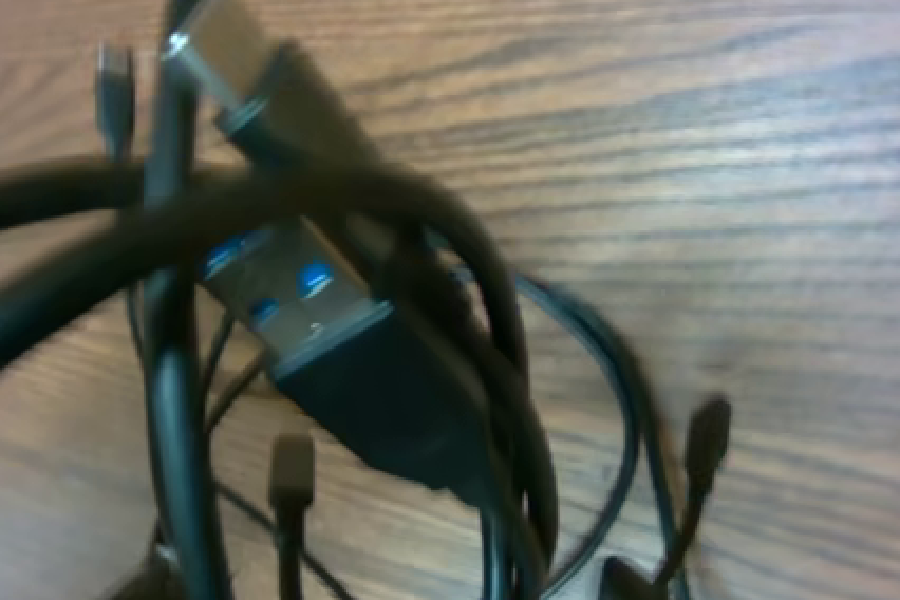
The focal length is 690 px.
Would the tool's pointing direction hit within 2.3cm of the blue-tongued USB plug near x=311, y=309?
no
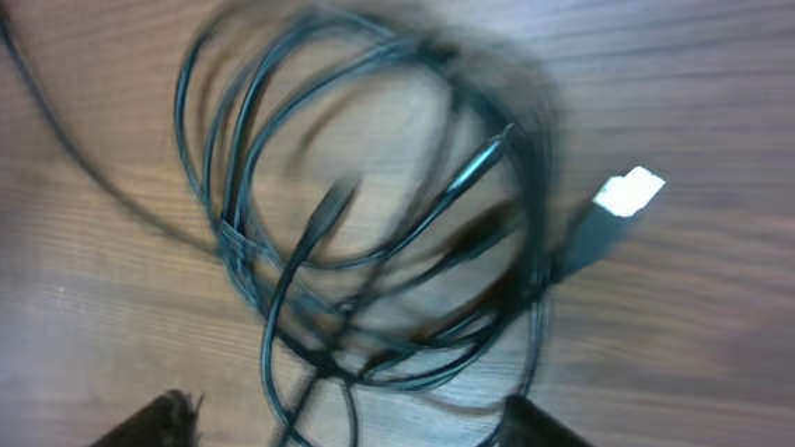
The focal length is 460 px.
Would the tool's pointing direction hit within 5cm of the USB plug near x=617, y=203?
no
